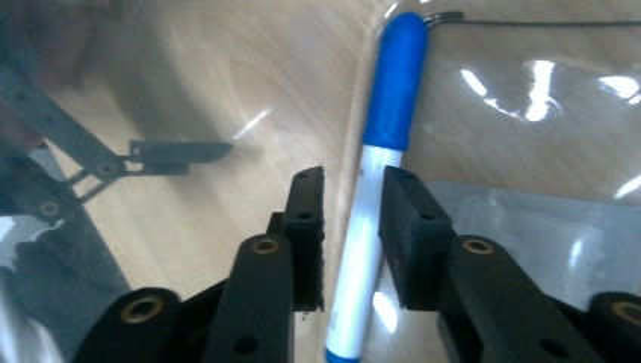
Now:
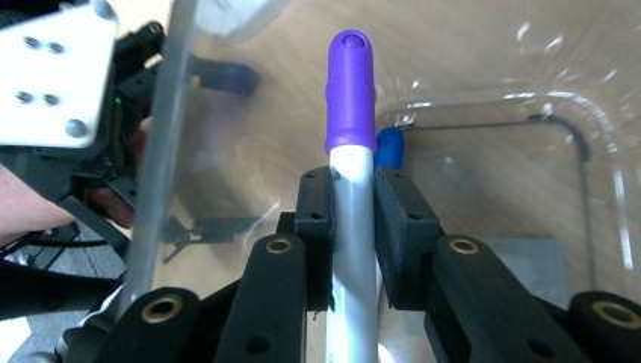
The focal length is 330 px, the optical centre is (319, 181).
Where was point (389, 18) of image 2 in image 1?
out of view
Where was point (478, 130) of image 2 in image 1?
[561, 34]
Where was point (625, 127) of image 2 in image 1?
out of view
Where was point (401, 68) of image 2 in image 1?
out of view
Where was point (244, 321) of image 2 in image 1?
on the gripper
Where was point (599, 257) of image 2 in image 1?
out of view
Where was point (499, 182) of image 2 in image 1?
[577, 118]
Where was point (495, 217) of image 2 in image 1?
[558, 168]
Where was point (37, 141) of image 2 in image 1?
out of view
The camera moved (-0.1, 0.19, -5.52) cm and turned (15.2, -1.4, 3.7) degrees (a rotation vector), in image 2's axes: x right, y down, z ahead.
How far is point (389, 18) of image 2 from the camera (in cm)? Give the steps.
Match in image 1: out of view, so can't triangulate
Depth by eye ≈ 20.9 cm
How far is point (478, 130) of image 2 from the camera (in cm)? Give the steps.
Match in image 1: (561, 34)
Lens distortion: small
Corrected for the turn = (561, 34) rotated by (-15.2, 1.4, -3.7) degrees = (546, 114)
Shift in x = 546 - 478 = 68 px
Pixels from centre = 546 - 319 = 227 px
Depth = (focal length · move right - pixels from centre · move ahead) / shift = (330 · (-0.1) - 227 · (-5.52)) / 68 = (-33 - (-1253.04)) / 68 = 1220.04 / 68 = 17.9 cm
